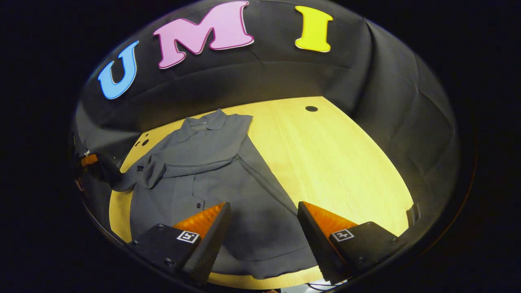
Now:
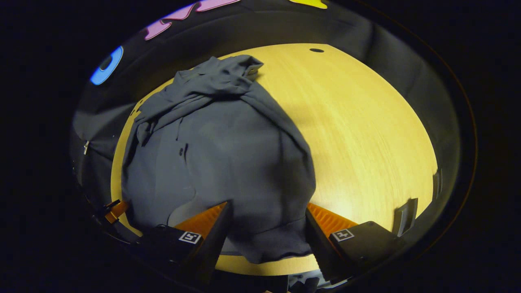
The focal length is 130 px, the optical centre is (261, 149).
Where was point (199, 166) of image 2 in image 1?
hidden
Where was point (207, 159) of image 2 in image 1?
hidden
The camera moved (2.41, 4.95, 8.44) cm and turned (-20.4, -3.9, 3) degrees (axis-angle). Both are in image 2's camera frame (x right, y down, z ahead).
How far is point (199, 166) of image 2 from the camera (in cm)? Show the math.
Same point in image 1: hidden, so can't triangulate
Depth by eye ≈ 17.7 cm
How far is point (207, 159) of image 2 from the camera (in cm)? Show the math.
Same point in image 1: hidden, so can't triangulate
Depth by eye ≈ 18.0 cm
